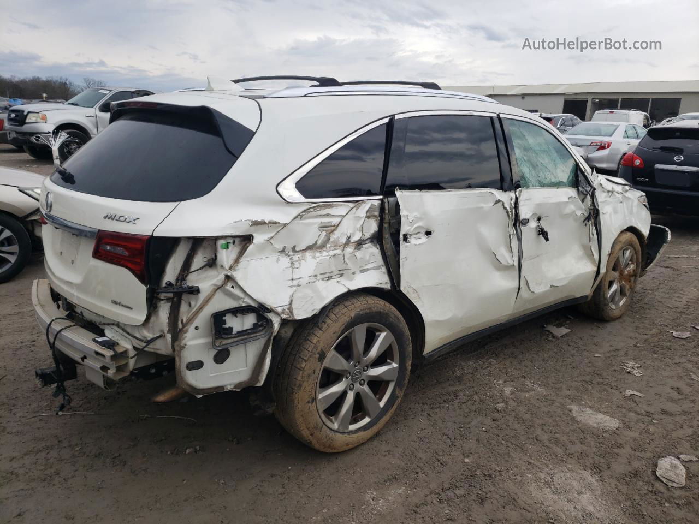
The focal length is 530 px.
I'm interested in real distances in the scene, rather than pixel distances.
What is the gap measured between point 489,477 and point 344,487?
2.40 feet

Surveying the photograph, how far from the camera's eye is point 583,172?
4.04 m

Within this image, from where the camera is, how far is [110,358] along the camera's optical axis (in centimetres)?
226

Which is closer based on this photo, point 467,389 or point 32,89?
point 467,389

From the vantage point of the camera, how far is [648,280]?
590 cm

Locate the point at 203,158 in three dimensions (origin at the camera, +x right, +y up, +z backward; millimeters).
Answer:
(-658, 466, -2379)

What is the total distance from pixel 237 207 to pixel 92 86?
14897 millimetres

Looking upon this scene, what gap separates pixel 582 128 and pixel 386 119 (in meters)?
12.9

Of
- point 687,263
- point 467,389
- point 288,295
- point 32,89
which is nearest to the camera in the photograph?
point 288,295

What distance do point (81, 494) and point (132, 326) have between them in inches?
35.0

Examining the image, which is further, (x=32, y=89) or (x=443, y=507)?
(x=32, y=89)

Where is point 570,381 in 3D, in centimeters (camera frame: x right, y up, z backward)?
(153, -83, -366)

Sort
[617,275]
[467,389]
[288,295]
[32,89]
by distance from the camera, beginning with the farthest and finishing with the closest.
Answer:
[32,89]
[617,275]
[467,389]
[288,295]

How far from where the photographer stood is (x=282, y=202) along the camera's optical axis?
2400mm

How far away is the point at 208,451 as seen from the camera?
9.30 feet

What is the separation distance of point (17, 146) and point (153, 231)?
1423cm

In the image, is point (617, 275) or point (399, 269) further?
point (617, 275)

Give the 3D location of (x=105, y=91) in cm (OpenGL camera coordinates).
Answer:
(-631, 441, -1365)

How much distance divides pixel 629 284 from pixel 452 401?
244 cm

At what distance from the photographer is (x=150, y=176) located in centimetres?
241

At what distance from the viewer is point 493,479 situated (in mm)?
2643

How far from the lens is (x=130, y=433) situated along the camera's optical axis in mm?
2973

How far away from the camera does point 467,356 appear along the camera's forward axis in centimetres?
398
